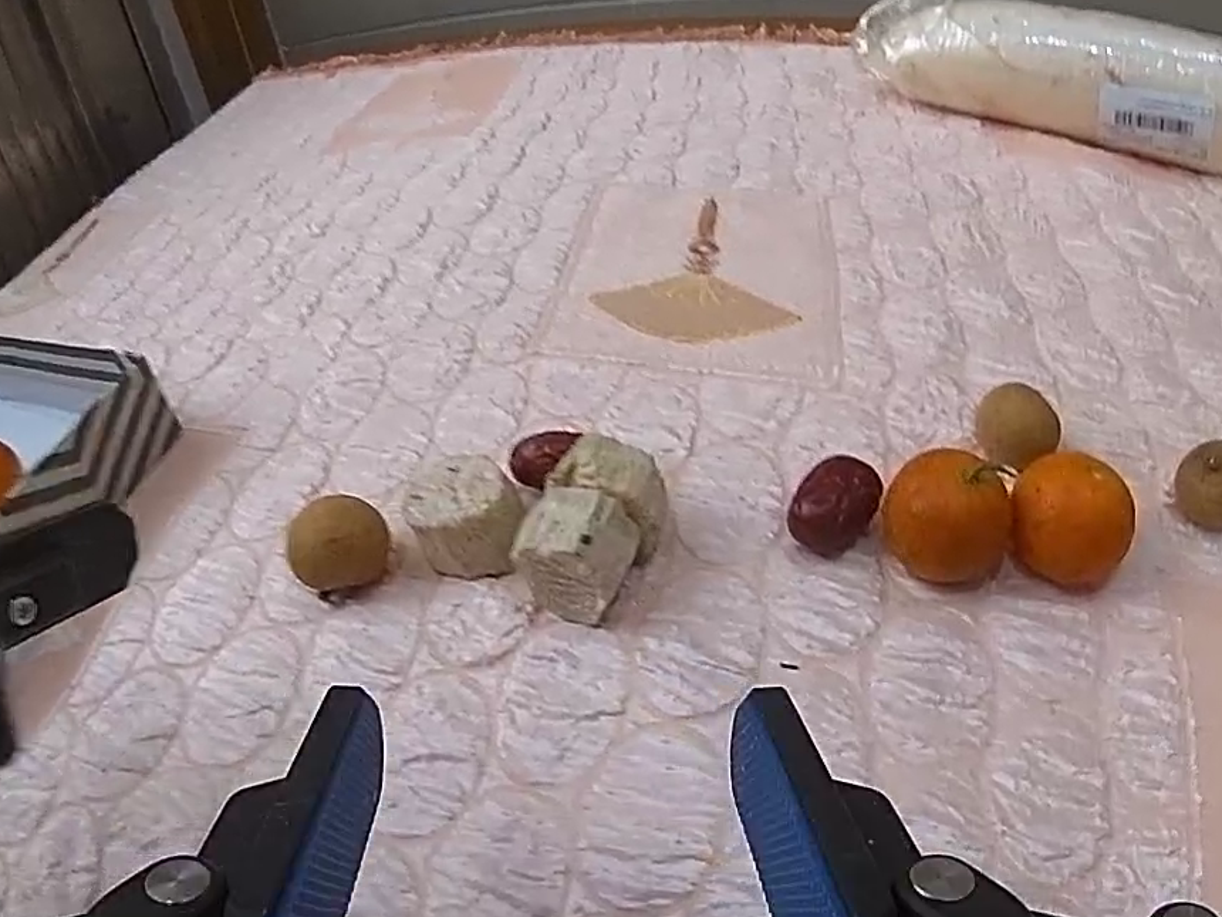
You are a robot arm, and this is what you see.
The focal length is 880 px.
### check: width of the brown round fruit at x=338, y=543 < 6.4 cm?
yes

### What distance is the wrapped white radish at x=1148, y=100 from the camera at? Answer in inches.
12.1 in

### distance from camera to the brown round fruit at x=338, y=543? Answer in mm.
225 mm

